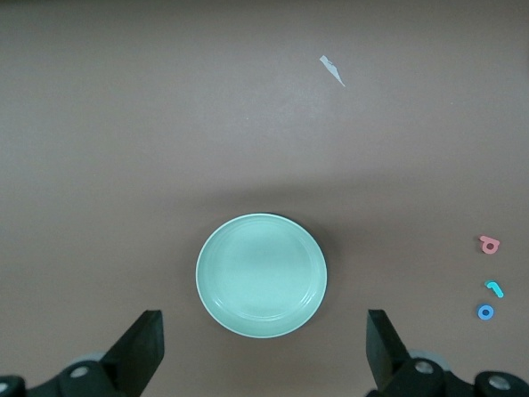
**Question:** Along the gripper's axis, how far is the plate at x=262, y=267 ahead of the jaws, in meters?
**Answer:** Approximately 0.369 m.

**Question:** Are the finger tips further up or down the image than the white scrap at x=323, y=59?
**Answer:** Down.

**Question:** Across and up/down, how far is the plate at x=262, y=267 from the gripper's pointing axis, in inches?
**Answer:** Left by 1.2 in / down by 3.8 in.

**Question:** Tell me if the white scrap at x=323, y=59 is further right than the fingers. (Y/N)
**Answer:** Y.

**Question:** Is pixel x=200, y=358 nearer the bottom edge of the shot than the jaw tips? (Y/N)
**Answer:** Y.

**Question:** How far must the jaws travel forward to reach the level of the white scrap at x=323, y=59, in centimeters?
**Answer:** Approximately 36.0 cm.

